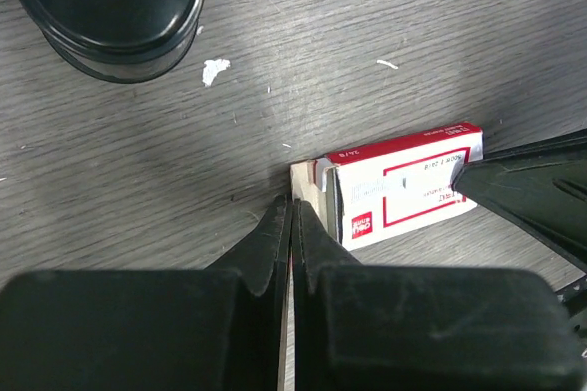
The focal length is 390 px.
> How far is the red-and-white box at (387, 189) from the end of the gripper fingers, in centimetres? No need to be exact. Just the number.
4
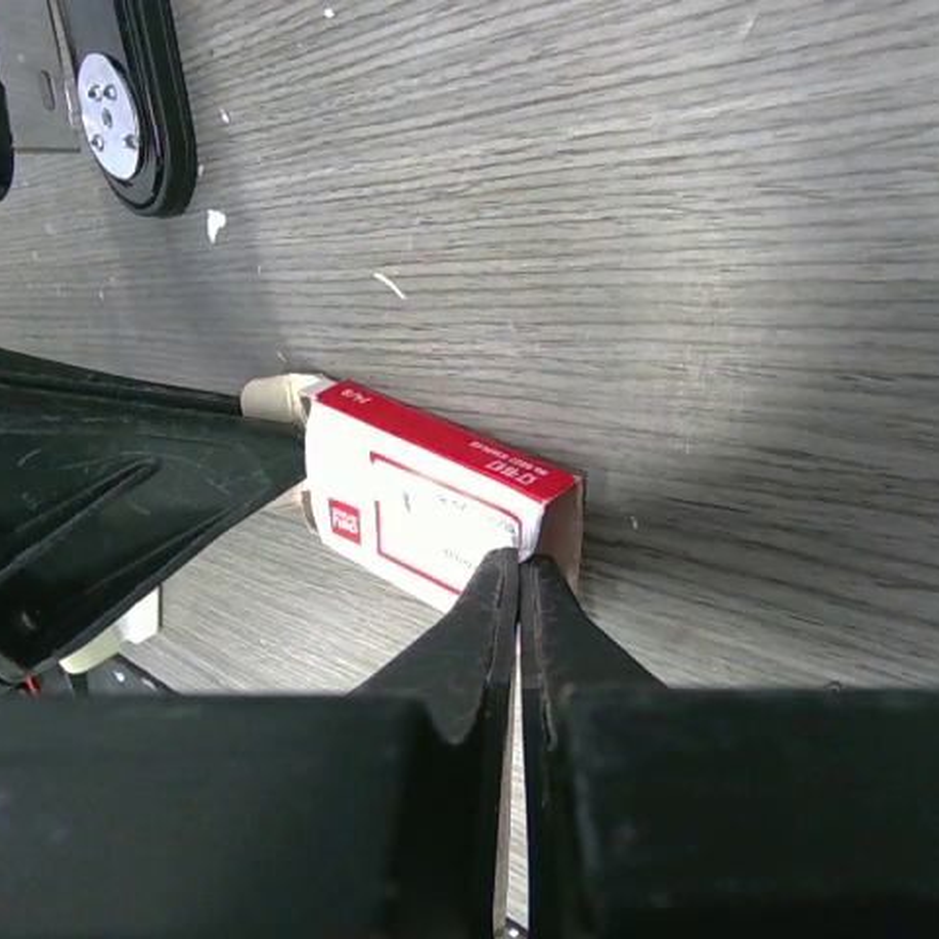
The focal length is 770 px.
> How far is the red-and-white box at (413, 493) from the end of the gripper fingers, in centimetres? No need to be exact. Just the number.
3
